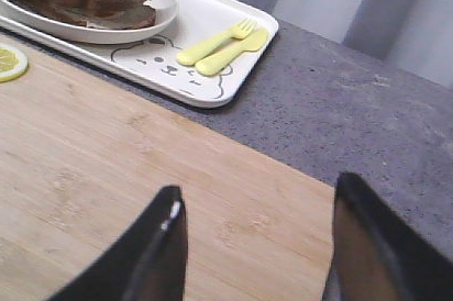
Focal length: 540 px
If this photo were flipped left-to-right, on which side would the wooden board located at (31, 169) appear, right or left? Answer in JSON. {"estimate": "right"}
Pulling the tray located at (145, 63) toward the side edge of the photo it's closest to: left or right? Answer in JSON. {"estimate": "left"}
